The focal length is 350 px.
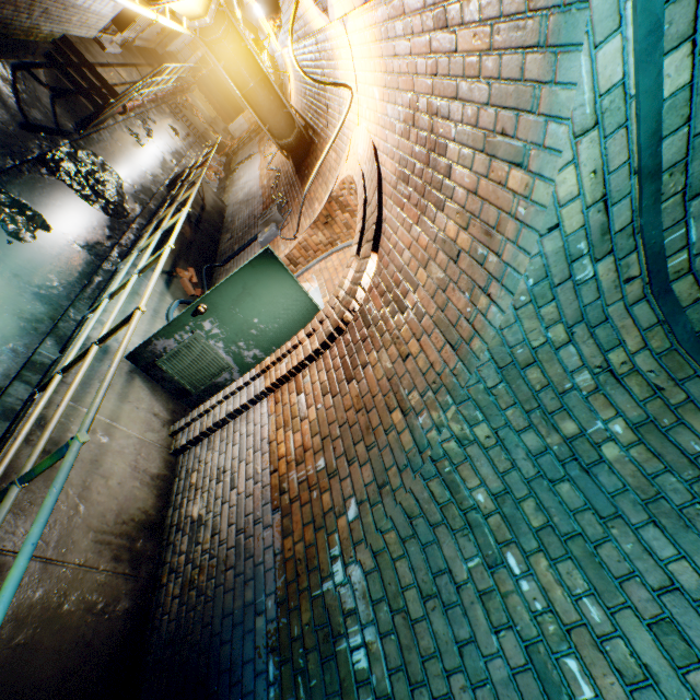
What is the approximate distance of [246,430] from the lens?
135 inches

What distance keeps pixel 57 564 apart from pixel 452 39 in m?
3.96

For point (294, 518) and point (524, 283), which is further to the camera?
point (294, 518)

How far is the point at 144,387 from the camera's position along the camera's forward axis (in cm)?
398

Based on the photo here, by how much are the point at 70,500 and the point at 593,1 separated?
13.0 feet

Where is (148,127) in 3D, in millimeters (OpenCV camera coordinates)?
(-6648, -7333, 11531)

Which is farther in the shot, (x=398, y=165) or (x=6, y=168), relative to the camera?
(x=6, y=168)

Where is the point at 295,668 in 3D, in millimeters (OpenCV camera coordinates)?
(-295, 1738, 1908)

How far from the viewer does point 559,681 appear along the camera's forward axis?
1.37 meters

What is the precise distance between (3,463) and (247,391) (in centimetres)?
183

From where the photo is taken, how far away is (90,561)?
2.61 metres

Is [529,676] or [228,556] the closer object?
[529,676]

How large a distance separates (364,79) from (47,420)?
4.05 m

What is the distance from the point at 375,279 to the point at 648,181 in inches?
77.3

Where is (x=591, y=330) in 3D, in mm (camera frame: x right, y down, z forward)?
(1165, -92, 1691)

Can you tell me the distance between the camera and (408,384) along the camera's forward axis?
89.6 inches

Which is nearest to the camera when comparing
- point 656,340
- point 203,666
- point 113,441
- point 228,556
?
point 656,340

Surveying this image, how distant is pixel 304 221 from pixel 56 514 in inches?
186

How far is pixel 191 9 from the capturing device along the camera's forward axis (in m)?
3.35

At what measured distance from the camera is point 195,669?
2.24 m

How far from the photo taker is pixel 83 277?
5.49m

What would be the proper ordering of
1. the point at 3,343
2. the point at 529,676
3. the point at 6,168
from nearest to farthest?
1. the point at 529,676
2. the point at 3,343
3. the point at 6,168

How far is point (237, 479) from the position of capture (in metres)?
3.07
